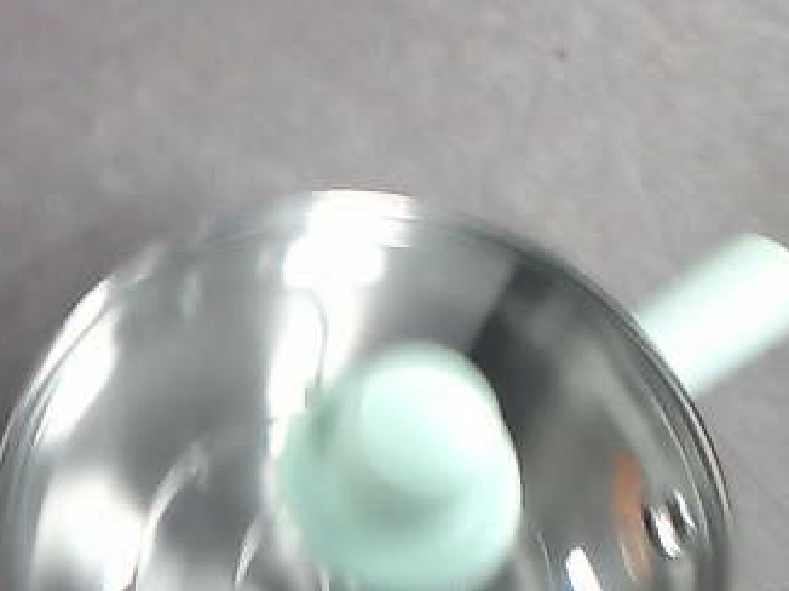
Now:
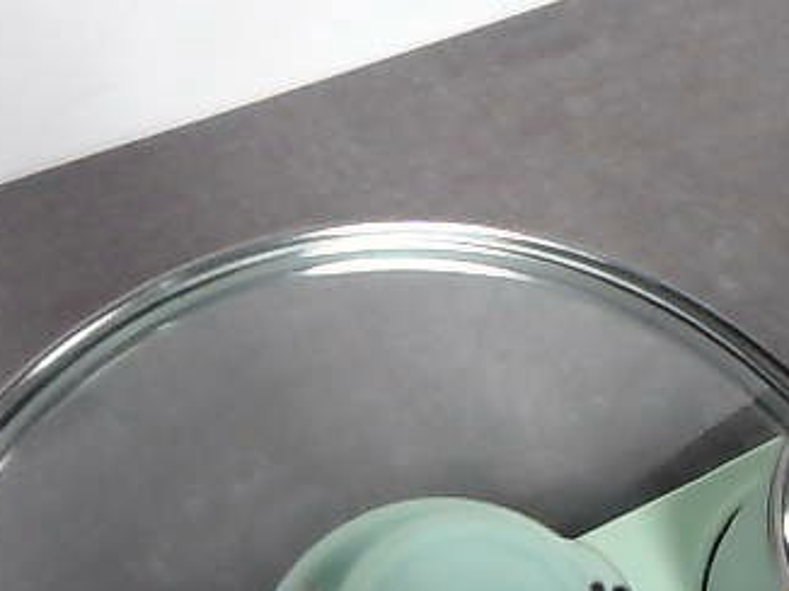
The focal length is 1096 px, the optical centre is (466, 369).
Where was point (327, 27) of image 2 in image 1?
out of view
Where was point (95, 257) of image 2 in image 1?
out of view
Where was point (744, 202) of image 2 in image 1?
[129, 69]
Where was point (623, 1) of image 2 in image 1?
out of view
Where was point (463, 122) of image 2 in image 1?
out of view
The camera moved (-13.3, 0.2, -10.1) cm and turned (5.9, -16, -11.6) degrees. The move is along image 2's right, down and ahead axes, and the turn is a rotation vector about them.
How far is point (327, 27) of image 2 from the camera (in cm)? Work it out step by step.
Match in image 1: out of view, so can't triangulate
Depth by eye: about 58.5 cm
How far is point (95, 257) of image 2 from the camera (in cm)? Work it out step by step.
Match in image 1: out of view, so can't triangulate
Depth by eye: about 53.3 cm
